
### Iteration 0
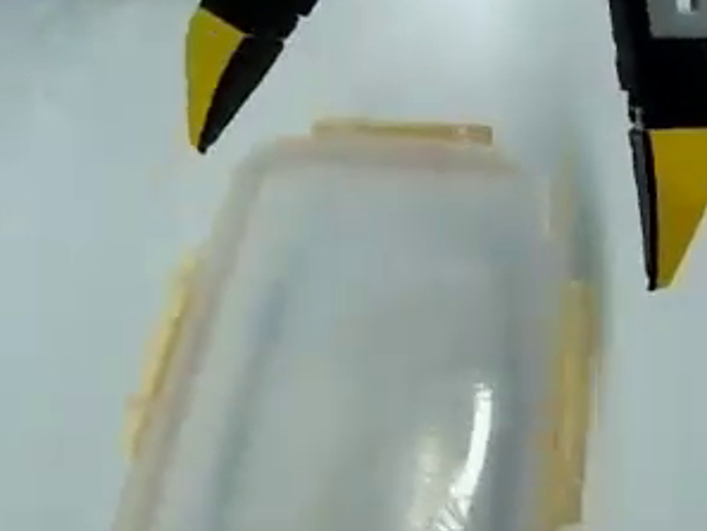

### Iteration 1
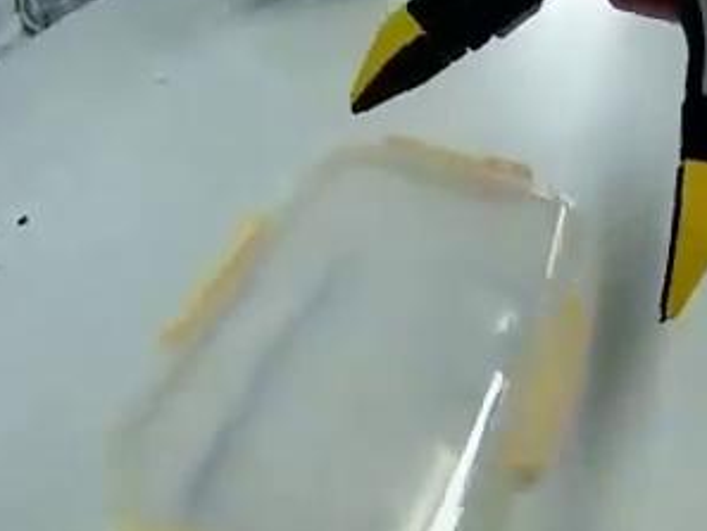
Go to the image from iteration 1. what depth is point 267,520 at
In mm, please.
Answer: The depth is 171 mm.
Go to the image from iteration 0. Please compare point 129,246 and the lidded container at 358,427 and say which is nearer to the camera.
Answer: Pretty sure it's the lidded container at 358,427.
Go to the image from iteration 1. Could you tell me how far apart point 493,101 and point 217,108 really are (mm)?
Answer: Just about 221 mm.
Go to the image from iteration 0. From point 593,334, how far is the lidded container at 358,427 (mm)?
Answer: That's roughly 104 mm.
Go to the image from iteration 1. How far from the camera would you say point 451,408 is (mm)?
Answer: It's 199 mm away.
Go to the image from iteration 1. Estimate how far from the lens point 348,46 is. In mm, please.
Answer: Point 348,46 sits about 467 mm away.
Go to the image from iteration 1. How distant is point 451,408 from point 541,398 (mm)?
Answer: I get 40 mm.
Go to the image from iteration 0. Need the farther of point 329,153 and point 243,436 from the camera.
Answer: Point 329,153, I'd say.
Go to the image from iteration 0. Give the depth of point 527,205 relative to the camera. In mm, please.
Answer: The camera is 234 mm from point 527,205.
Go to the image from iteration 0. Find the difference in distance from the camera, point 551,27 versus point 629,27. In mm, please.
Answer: By about 233 mm.
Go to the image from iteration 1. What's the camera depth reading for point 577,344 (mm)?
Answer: Depth: 216 mm.
